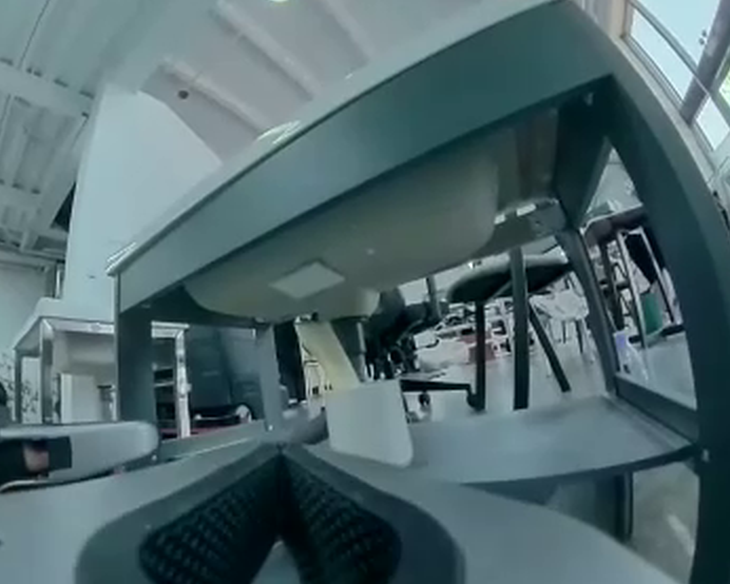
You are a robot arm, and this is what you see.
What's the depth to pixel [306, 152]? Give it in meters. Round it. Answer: Depth: 0.26 meters.
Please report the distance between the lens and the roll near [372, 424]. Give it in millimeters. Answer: I'd say 312 millimeters.
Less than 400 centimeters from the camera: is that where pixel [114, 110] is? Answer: Yes
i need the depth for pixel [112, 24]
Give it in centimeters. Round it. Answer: Roughly 130 centimeters.
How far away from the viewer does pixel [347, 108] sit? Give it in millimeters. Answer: Its depth is about 250 millimeters.
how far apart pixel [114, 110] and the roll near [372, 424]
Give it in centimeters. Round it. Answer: 239 centimeters or so.
